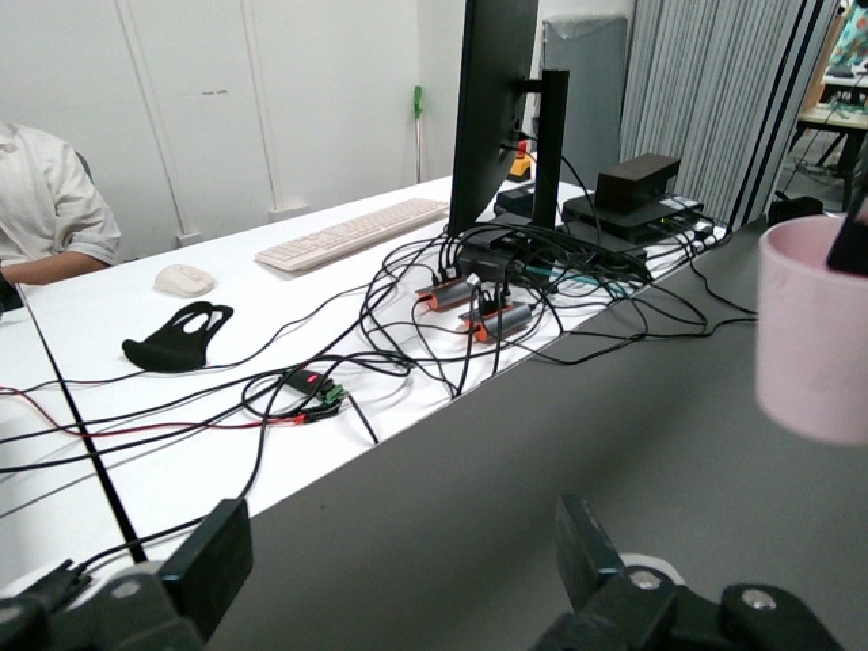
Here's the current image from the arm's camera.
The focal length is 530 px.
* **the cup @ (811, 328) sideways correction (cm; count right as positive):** +21
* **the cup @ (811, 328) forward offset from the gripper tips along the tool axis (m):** 0.11
